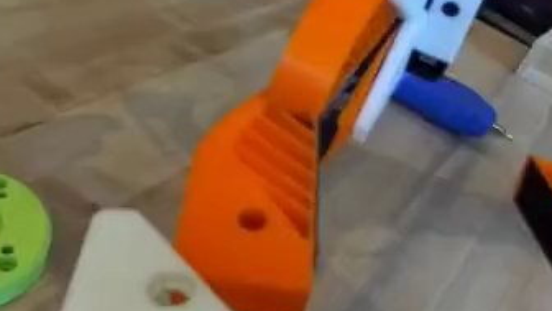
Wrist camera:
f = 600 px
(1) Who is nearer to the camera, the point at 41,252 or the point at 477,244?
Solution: The point at 41,252.
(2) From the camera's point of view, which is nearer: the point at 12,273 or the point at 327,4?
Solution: The point at 327,4 is closer.
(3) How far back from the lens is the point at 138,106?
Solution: Around 47.4 cm.
